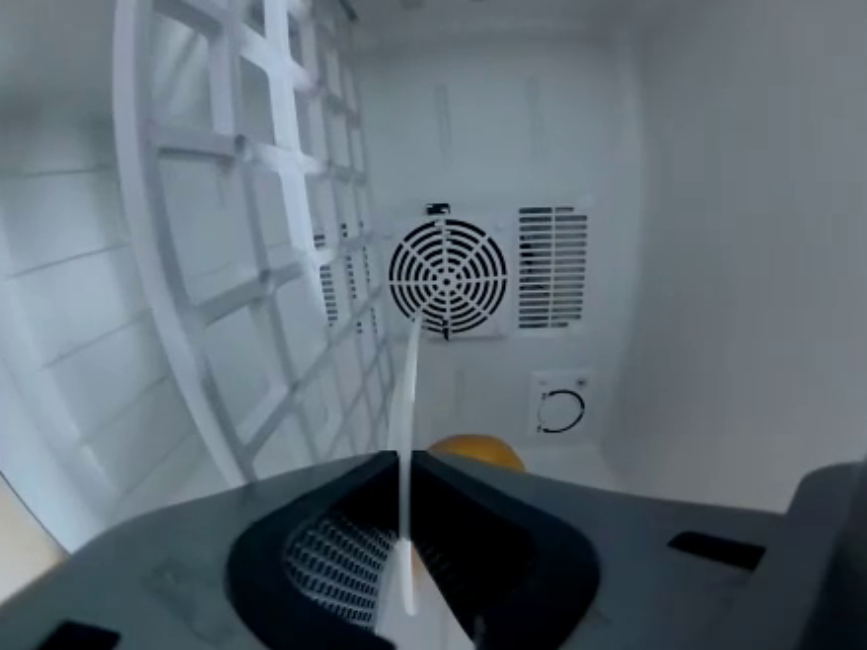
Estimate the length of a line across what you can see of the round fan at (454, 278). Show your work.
True size ≈ 7.8 cm
Edge pixels: (399, 243), (499, 307)
Size in pixels = sqrt((499 - 399)^2 + (307 - 243)^2) = 119 px
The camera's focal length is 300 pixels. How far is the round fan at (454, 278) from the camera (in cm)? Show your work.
Depth = focal length * true size / size in pixels = 300 * 7.8 / 119 = 19.7 cm
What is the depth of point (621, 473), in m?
0.187
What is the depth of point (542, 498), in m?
0.063
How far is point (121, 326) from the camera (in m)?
0.181
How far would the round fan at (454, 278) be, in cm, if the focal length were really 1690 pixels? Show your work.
Depth = focal length * true size / size in pixels = 1690 * 7.8 / 119 = 110.8 cm
